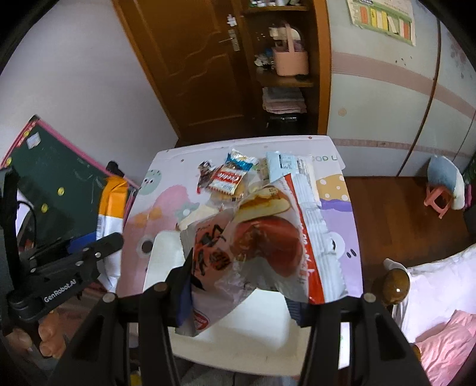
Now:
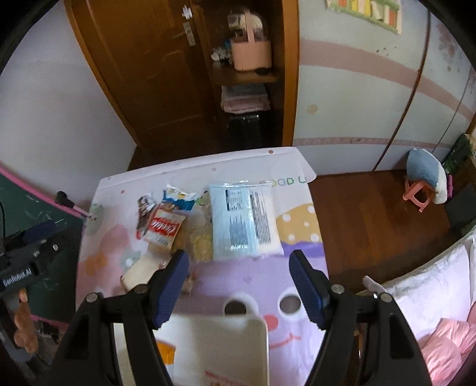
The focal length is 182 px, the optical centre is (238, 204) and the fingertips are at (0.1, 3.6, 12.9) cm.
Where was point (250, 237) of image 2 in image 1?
[297, 187]
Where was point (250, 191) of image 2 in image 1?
[297, 158]
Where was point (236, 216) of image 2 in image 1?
[287, 172]
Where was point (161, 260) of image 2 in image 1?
[222, 205]
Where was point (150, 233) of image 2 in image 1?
[217, 181]
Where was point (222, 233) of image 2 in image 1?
[276, 182]
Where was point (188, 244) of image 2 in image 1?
[247, 192]
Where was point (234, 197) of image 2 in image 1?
[285, 160]
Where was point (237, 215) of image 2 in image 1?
[287, 172]
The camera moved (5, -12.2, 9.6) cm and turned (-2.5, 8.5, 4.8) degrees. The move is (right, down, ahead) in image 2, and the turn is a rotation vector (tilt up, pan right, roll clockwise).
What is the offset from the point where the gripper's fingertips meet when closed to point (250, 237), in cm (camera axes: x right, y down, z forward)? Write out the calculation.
In image 1: (297, 187)
Lens distortion: small
Without the rotation = (297, 187) rotated by (2.5, -8.5, -4.8) degrees = (267, 176)
Disparity in y = 176 − 237 = -61 px
Pixels from centre = 176 − 204 = -28 px
Depth = (focal length × move down − pixels from centre × move ahead) / disparity = (182 × (-12.2) − (-28) × 9.6) / (-61) = (-2220.4 − (-268.8)) / (-61) = -1951.6 / (-61) = 32.0 cm
Right of the camera = (x − centre x) × depth / focal length = (250 − 238) × 32.0 / 182 = 2.1 cm
Down from the camera = (y − centre y) × depth / focal length = (237 − 204) × 32.0 / 182 = 5.8 cm
From the fingertips = (right, down, depth) − fingertips = (2.1, 5.8, 32.0) − (0.1, 3.6, 12.9) = (2.0, 2.2, 19.1) cm
Would closing now pinch that exact spot? no
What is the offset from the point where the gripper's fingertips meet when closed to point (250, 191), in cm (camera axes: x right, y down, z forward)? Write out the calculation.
In image 1: (297, 158)
Lens distortion: too large to triangulate
Depth ≈ 35.3 cm
Right of the camera = (x − centre x) × depth / focal length = (250 − 238) × 35.3 / 182 = 2.3 cm
Down from the camera = (y − centre y) × depth / focal length = (191 − 204) × 35.3 / 182 = -2.5 cm
From the fingertips = (right, down, depth) − fingertips = (2.3, -2.5, 35.3) − (0.1, 3.6, 12.9) = (2.2, -6.1, 22.4) cm
Would closing now pinch that exact spot? no
